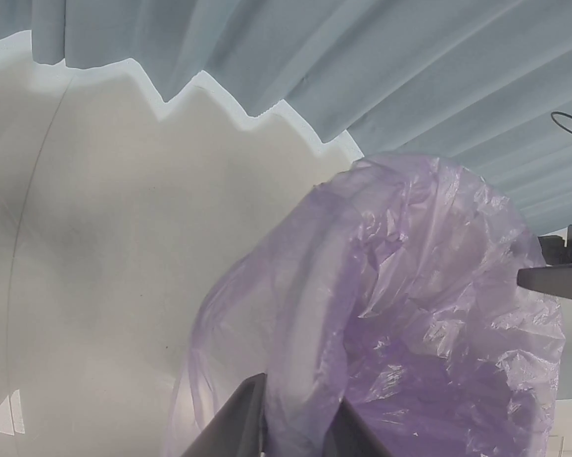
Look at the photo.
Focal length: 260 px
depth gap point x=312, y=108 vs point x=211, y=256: 181 millimetres
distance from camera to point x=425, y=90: 542 millimetres
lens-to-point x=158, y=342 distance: 332 millimetres
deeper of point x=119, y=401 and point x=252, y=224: Point x=252, y=224
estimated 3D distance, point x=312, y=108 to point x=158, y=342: 598 millimetres
